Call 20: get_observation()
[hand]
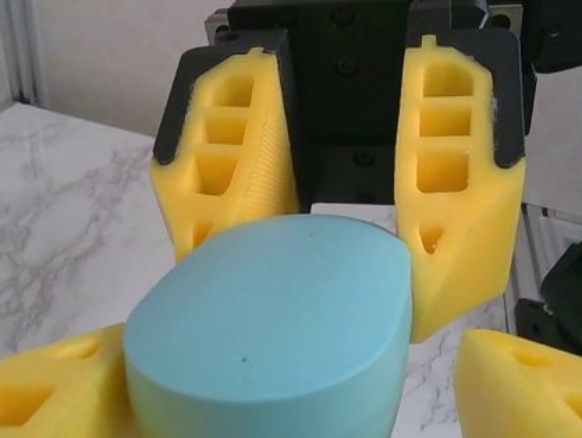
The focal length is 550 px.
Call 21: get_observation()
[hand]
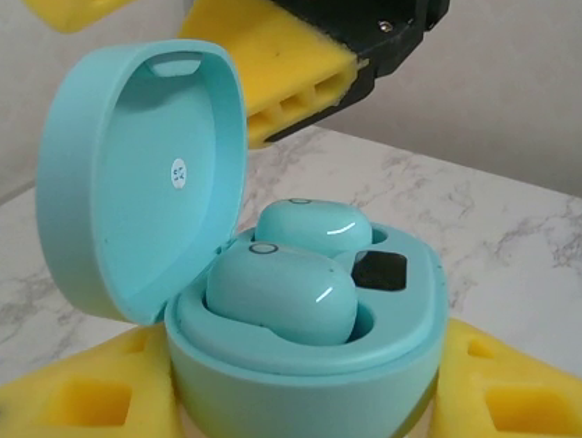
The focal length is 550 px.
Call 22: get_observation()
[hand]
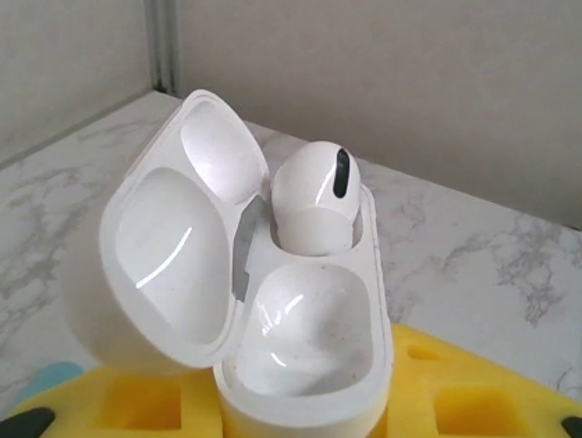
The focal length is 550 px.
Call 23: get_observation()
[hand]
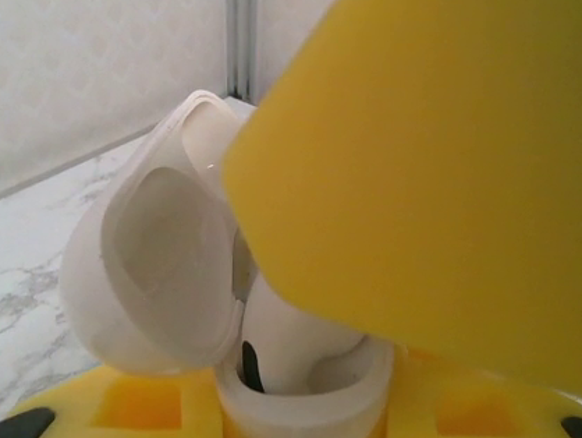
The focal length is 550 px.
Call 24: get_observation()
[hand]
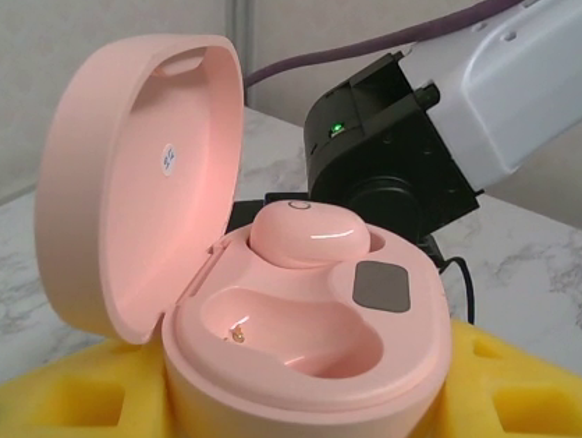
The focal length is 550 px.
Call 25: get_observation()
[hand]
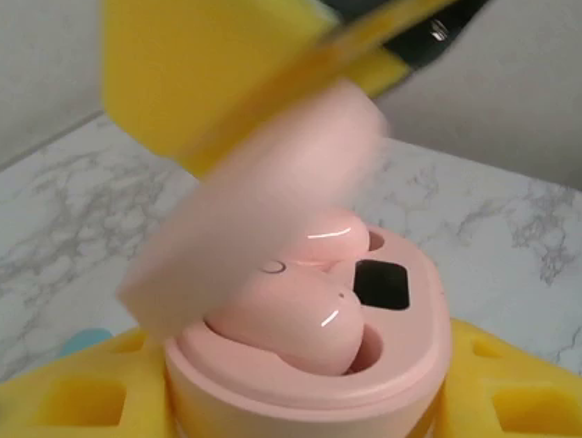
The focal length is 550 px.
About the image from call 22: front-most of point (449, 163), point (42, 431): point (42, 431)
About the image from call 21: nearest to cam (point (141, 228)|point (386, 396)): point (386, 396)
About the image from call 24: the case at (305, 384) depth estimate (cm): 6.3
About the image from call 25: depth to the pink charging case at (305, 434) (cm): 6.3
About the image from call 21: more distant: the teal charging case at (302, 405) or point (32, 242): point (32, 242)
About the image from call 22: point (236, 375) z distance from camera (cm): 6.4
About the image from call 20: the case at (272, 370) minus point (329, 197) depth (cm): -11.4
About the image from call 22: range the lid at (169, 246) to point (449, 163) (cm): 73.1
